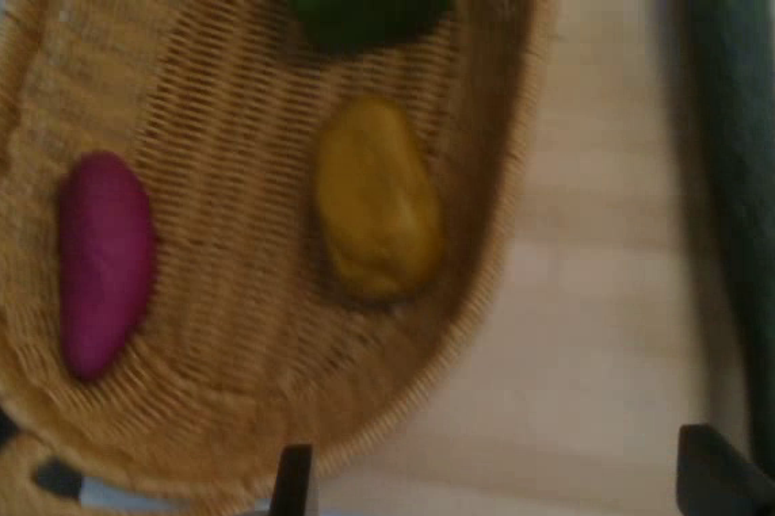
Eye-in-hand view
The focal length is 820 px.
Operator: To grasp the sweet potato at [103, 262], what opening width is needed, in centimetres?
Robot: 4.6 centimetres
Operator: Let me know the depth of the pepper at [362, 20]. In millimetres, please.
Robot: 411 millimetres
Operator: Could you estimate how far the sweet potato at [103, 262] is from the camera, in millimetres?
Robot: 399 millimetres
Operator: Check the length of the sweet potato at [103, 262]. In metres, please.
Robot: 0.109 metres
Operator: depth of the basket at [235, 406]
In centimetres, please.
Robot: 41.6 centimetres
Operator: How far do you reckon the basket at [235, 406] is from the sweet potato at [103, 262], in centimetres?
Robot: 9.6 centimetres
